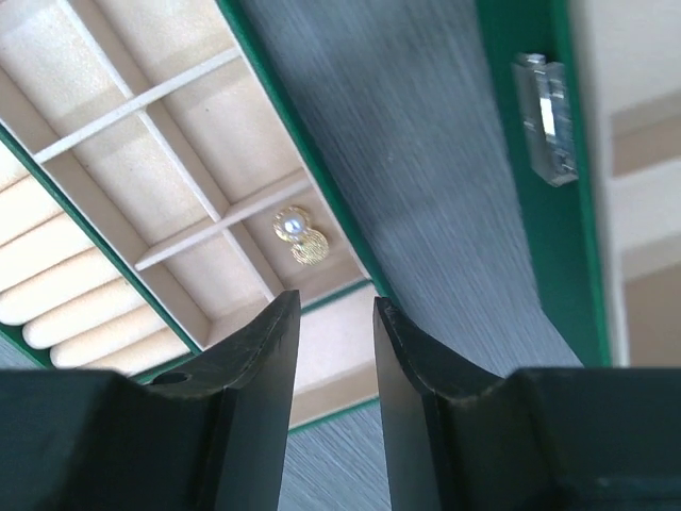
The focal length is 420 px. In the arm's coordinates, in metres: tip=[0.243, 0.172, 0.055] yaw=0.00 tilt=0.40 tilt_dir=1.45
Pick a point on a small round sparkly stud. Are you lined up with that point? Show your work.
Small round sparkly stud: pixel (294, 229)
Going straight down, the gripper lands at: (331, 255)
Gap right in the image ≈ -0.015 m
Gap up in the image ≈ 0.017 m
Image right, in the arm's axes = (cos(yaw), sin(yaw)) = (cos(0.00), sin(0.00)) = (1.000, 0.000)
Image up, in the arm's axes = (-sin(yaw), cos(yaw)) = (0.000, 1.000)
Move = gap right × image right + gap up × image up = -0.015 × (1.000, 0.000) + 0.017 × (0.000, 1.000) = (-0.015, 0.017) m
New position = tip + move = (0.243, 0.172) + (-0.015, 0.017) = (0.228, 0.189) m
Length of the move = √((-0.015)² + 0.017²) = 0.023 m
Lined up (within 0.02 m)? 0.023 ≥ 0.02, so no
